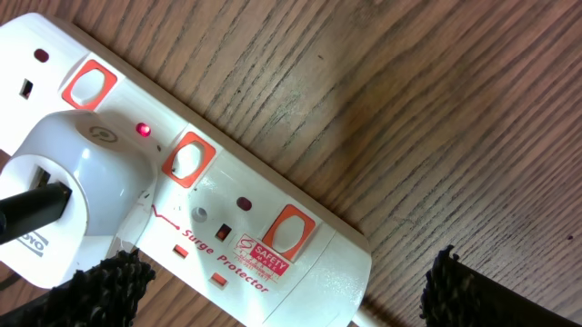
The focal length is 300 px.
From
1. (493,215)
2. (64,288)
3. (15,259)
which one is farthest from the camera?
(493,215)

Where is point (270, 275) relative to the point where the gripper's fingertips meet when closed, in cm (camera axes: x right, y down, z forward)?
(-0.8, 1.6, 3.8)

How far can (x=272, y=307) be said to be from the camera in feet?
0.44

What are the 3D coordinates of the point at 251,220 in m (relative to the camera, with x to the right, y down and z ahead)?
(-0.016, 0.026, 0.130)

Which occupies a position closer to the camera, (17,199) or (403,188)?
(17,199)

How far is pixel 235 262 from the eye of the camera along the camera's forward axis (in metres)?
0.13

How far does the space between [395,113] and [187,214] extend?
10.5 centimetres

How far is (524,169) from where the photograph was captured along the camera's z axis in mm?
131

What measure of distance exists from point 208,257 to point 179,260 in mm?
15

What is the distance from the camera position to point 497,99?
12.7 cm

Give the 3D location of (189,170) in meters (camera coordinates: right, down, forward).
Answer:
(-0.043, 0.003, 0.129)

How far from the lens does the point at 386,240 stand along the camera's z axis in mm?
148

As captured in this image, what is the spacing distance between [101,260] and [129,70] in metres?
0.09

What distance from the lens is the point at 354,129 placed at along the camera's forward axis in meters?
0.14

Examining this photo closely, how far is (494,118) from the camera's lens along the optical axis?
0.422 ft

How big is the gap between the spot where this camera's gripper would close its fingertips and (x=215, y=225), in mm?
50

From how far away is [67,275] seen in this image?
109 millimetres

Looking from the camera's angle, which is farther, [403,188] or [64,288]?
[403,188]

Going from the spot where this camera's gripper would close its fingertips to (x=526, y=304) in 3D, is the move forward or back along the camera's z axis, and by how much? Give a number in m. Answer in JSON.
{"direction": "back", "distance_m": 0.032}

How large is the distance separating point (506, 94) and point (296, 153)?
96 mm

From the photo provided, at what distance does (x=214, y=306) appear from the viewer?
0.17 metres

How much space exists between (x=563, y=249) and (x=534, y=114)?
66 millimetres

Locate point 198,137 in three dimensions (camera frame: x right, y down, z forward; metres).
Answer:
(-0.040, -0.011, 0.130)

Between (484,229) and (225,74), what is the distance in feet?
0.47

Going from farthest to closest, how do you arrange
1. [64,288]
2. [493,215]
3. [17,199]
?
[493,215] → [17,199] → [64,288]

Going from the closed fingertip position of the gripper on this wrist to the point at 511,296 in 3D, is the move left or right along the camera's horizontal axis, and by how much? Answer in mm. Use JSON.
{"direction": "right", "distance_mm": 51}

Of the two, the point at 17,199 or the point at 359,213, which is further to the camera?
the point at 359,213
